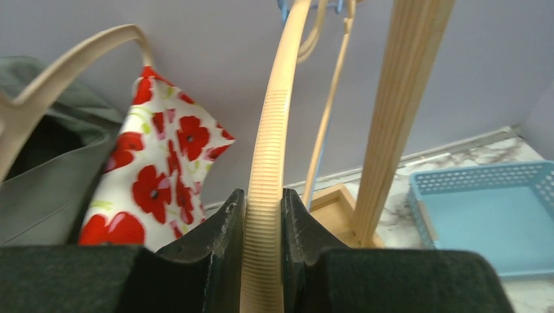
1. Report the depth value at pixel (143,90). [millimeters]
326 mm.
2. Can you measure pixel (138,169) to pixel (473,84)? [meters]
0.639 m.
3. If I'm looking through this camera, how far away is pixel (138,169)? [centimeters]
27.4 cm.
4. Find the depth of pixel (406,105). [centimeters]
27.0 cm.
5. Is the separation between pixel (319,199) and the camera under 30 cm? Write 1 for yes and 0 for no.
0
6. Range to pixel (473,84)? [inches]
22.7 in.
